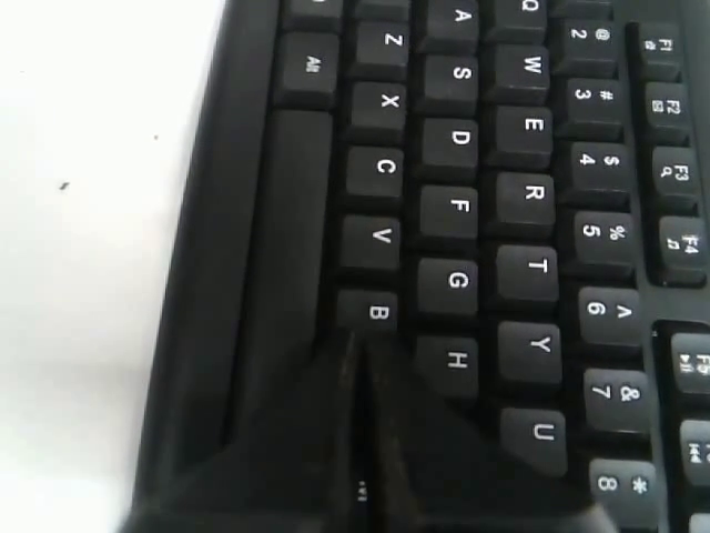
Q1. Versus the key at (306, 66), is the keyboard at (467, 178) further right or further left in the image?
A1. right

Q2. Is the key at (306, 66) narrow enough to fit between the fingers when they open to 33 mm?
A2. yes

